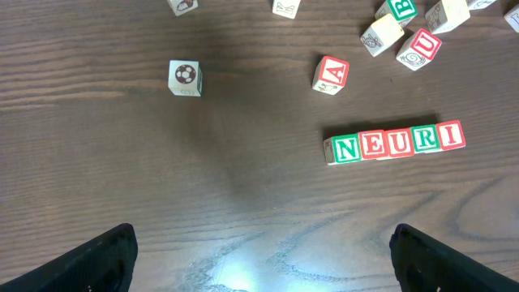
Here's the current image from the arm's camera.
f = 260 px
how should the end effector move to reach the cube @ [332, 75], relative to itself
Measure in inches. Number only. Count right and up and forward as positive.
(+3.1, +0.6, +8.8)
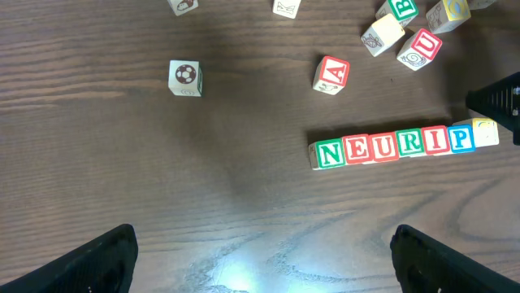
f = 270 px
how should the end effector move to reach the ball-picture cube @ [186, 76], relative to itself
Measure in inches. Number only. Use signs: + is right and up and forward.
(-3.1, +0.7, +8.1)
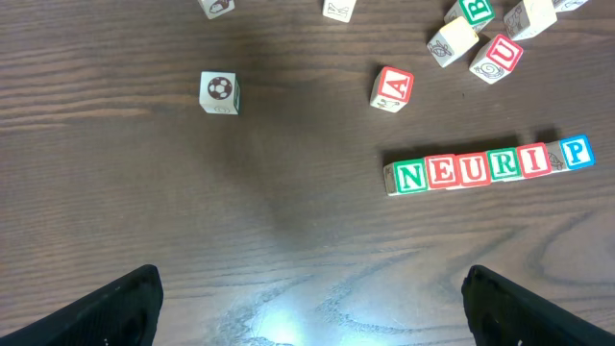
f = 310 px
how should the end effector move to reach the football cube @ [220, 90], relative to itself
Measure in inches. Number only. Use signs: + is right and up and forward.
(-3.1, +0.6, +8.2)
